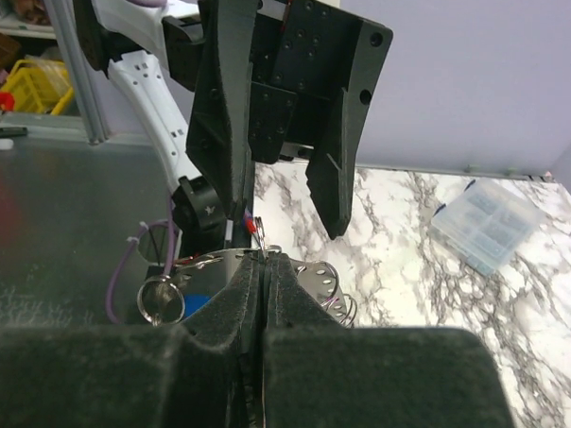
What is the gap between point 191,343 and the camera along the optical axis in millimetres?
40

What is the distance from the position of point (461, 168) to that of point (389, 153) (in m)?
0.194

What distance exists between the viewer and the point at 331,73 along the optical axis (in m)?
0.224

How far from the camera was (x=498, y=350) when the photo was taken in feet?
1.774

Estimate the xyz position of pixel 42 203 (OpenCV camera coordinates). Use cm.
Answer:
(-42.2, -1.8, 63.6)

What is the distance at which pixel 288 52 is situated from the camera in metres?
0.213

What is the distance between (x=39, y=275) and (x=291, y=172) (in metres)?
0.475

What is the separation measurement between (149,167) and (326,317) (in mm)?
716

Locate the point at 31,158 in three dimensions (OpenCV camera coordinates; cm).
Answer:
(-49.4, -10.8, 71.2)

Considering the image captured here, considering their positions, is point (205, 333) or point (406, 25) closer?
point (205, 333)

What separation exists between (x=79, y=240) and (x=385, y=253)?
1.668 feet

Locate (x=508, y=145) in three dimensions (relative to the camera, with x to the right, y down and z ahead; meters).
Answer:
(0.511, -0.156, 0.842)

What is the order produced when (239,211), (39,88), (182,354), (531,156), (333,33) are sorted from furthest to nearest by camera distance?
(39,88) > (531,156) > (333,33) > (239,211) > (182,354)

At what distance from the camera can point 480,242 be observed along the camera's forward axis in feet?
2.099

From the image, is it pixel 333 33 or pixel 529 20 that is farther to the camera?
pixel 529 20

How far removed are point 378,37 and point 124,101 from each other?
2.151 feet

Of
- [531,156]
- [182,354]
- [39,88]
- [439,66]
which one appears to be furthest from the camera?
[39,88]

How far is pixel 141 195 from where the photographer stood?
0.676 meters

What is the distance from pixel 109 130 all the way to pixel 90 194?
0.180 m

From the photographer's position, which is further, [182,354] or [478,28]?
[478,28]

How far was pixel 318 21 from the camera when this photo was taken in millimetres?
208

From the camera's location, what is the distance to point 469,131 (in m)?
0.810

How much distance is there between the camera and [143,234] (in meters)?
0.614
